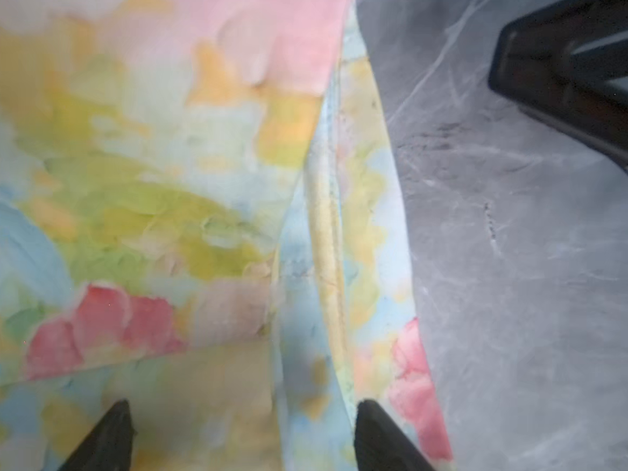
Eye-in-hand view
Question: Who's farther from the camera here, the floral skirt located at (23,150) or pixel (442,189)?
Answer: Probably pixel (442,189).

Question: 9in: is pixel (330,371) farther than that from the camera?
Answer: no

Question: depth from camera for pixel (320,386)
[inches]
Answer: I'd say 4.7in.

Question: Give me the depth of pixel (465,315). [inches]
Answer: It's roughly 5.8in from the lens.

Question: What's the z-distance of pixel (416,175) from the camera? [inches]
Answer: It's about 5.3in away.

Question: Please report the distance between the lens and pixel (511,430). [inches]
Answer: Approximately 6.2in.

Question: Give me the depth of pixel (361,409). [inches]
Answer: 3.9in, roughly.

